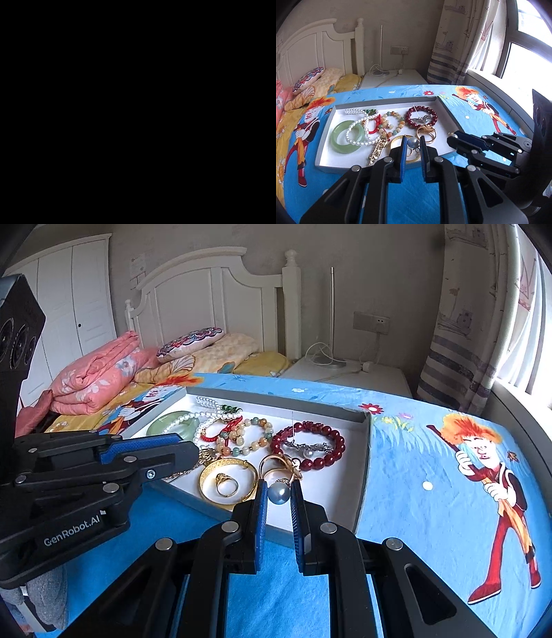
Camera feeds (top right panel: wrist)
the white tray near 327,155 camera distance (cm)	15
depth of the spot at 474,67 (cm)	64
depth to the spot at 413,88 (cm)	39
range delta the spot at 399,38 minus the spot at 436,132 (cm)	59
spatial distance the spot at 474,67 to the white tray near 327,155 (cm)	90
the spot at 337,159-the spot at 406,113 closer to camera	spot at 337,159
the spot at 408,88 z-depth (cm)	38
